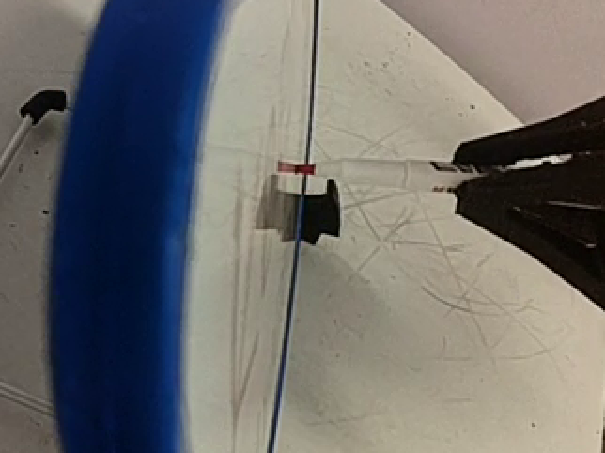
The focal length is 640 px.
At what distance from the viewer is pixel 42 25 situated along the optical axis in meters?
0.349

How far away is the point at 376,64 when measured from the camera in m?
0.545

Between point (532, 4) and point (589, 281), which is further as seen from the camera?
point (532, 4)

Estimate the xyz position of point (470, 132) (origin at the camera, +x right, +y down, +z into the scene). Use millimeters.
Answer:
(153, -84, 563)

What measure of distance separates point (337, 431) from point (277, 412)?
32 millimetres

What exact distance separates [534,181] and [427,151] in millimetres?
303

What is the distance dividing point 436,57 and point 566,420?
0.392m

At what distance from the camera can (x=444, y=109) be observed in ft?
1.850

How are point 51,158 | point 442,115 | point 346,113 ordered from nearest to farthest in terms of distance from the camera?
point 51,158, point 346,113, point 442,115

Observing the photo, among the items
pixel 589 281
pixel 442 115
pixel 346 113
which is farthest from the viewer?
pixel 442 115

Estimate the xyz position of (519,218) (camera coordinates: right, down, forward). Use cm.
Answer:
(7.2, -0.2, 20.5)

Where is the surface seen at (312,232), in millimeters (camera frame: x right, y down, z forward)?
(6, 3, 349)

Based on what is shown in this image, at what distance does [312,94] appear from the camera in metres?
0.454

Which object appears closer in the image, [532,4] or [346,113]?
[346,113]

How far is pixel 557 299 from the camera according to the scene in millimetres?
469

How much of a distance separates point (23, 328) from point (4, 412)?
0.038 meters

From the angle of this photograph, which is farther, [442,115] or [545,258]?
[442,115]

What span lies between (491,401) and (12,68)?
1.079 feet

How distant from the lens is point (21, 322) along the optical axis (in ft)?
0.766

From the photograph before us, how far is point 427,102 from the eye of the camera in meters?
0.552

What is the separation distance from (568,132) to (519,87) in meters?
0.501

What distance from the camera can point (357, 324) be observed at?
0.335 meters

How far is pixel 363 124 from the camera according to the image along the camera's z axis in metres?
0.468
